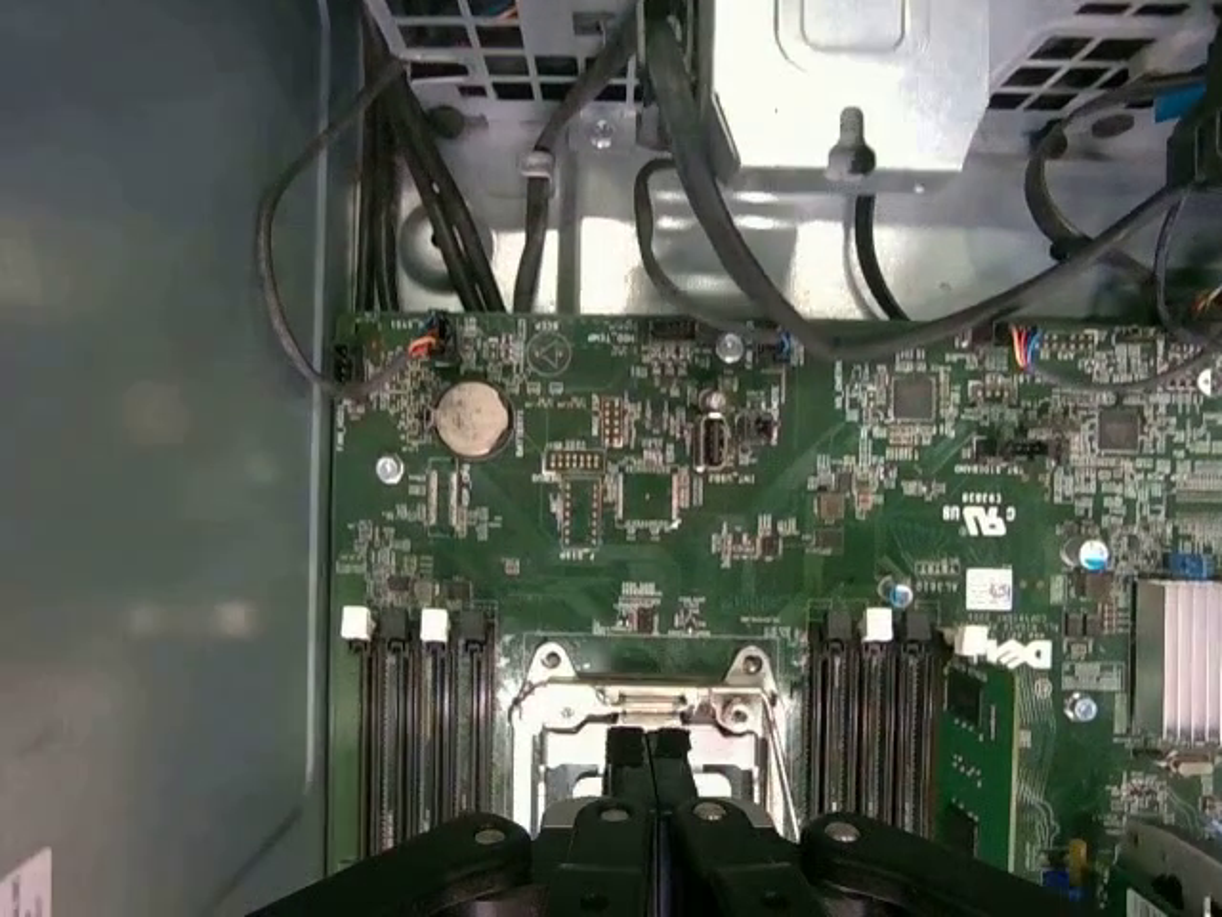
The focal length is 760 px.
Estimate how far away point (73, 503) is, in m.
0.110
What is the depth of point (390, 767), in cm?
20.9
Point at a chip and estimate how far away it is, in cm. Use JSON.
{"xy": [913, 402], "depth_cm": 21.1}
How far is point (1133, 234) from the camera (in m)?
0.193
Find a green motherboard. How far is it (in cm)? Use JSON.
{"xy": [884, 574], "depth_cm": 21.1}
